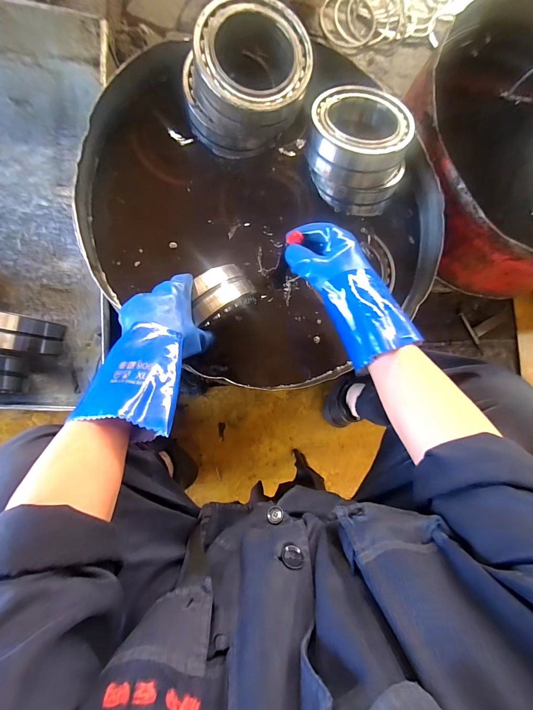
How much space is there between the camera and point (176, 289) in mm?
404

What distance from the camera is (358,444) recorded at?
85.8 centimetres

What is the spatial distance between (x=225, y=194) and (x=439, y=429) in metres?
0.479

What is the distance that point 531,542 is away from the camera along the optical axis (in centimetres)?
20.6

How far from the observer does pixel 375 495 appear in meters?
0.452

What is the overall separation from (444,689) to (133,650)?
0.184 meters

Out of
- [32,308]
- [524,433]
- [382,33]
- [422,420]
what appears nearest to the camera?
[422,420]

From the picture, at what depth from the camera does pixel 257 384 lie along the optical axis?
21.68 inches

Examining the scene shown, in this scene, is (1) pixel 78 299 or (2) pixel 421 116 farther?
(1) pixel 78 299

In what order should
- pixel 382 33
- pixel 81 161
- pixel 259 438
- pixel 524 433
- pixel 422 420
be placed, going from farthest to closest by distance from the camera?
pixel 382 33 > pixel 259 438 > pixel 81 161 > pixel 524 433 > pixel 422 420

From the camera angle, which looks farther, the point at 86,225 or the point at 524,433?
the point at 86,225

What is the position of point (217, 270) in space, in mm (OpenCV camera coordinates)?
(-76, -130, 482)

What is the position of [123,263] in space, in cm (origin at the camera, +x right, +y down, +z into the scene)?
(-22.4, -14.4, 49.5)

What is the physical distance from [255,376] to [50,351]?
0.373 metres

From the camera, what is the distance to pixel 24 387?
57.4cm

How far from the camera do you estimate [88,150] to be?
456mm

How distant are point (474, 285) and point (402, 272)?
0.680 ft

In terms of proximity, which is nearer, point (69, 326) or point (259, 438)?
point (69, 326)

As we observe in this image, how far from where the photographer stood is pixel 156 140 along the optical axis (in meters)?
0.529

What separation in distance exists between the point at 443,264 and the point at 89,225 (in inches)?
26.22

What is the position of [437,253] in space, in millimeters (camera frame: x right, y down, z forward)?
(287, -171, 528)

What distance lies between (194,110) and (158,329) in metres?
0.362

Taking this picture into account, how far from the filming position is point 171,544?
1.291 feet
